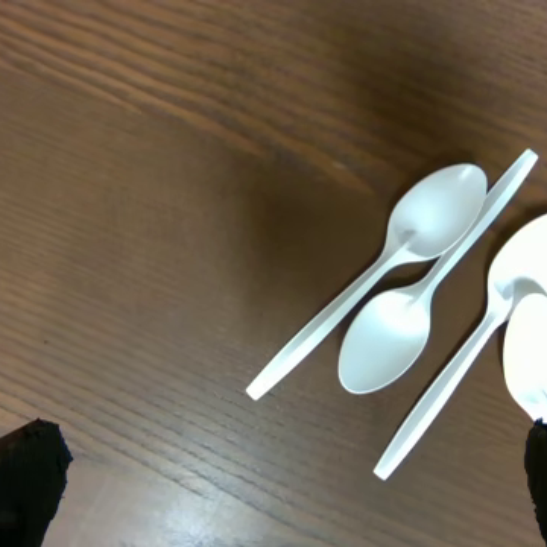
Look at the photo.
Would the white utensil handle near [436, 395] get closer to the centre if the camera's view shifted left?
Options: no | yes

no

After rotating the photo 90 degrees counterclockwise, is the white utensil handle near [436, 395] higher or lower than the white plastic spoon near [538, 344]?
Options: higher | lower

lower

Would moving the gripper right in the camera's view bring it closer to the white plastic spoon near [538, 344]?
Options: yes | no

yes

